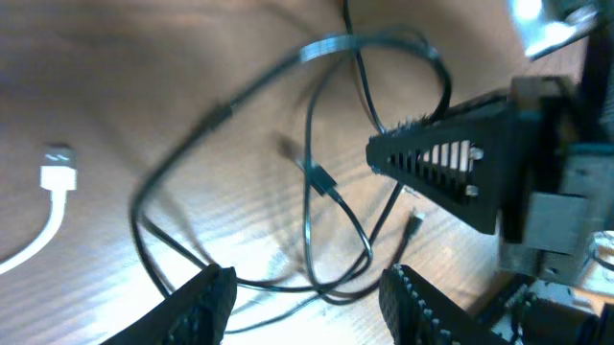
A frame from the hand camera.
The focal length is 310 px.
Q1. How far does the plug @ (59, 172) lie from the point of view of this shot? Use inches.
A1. 7.6 inches

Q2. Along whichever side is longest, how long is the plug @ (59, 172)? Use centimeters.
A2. 2.8 centimeters

